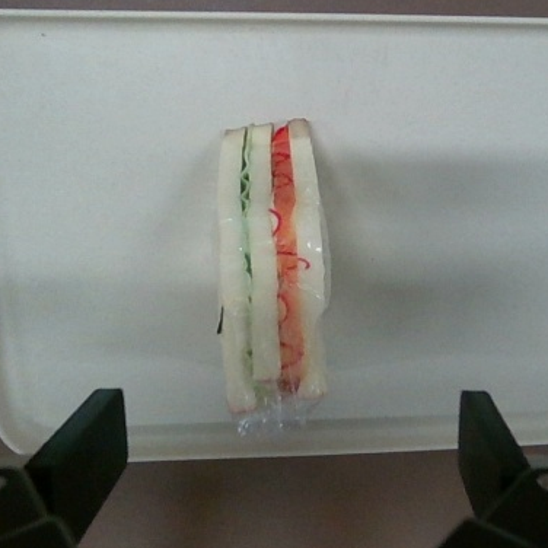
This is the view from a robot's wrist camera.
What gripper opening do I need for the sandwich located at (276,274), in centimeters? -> Roughly 5.2cm.
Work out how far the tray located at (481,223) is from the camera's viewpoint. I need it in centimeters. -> Roughly 33.5cm.
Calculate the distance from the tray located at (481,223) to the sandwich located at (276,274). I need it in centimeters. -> Roughly 13.7cm.
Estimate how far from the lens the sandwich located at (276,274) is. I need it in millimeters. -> Roughly 262mm.
